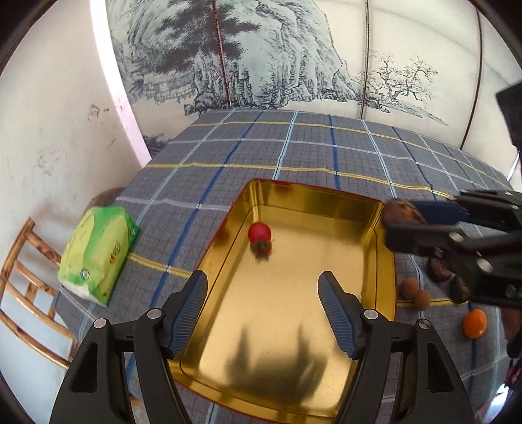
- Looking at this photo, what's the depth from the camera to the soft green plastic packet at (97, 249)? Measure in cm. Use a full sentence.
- Measured from the camera, the soft green plastic packet at (97, 249) is 18.7 cm away.
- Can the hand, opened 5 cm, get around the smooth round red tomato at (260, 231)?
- yes
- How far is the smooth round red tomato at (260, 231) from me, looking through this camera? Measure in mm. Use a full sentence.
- Seen from the camera, the smooth round red tomato at (260, 231) lies at a depth of 222 mm.
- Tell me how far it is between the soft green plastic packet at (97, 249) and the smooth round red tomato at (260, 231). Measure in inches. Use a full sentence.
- The straight-line distance between the soft green plastic packet at (97, 249) and the smooth round red tomato at (260, 231) is 8.3 in.
